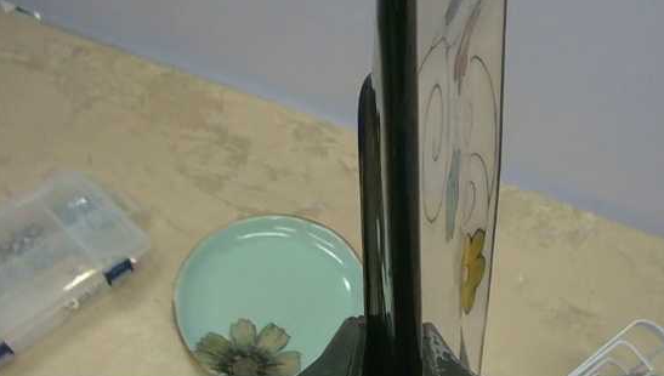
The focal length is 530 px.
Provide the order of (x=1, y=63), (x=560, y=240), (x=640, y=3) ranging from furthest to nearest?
(x=1, y=63) > (x=560, y=240) > (x=640, y=3)

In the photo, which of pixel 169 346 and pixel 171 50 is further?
pixel 171 50

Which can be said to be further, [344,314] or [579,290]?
[579,290]

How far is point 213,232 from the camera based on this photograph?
0.59 m

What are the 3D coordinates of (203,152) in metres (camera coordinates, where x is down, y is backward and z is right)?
(-0.045, -0.694, -0.160)

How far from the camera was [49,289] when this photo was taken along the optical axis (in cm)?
51.9

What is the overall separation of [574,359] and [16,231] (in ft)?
1.95

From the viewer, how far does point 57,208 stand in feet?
1.88

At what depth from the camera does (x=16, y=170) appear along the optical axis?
652 millimetres

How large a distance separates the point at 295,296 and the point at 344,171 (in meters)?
0.19

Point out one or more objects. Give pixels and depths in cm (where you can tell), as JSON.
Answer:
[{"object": "pale mint round plate", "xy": [267, 288], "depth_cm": 57.2}, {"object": "clear plastic compartment box", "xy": [0, 269]}, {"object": "dark-rimmed square patterned plate", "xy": [431, 106]}]

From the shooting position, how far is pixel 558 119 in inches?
24.19

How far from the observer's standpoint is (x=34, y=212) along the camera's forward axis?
56.8 cm

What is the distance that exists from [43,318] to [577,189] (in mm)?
625

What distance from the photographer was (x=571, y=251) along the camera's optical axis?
2.102 feet

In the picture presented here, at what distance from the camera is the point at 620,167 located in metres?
0.63

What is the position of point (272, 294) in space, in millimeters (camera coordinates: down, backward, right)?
(112, -567, -61)

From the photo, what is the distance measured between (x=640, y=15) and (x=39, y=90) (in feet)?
2.39
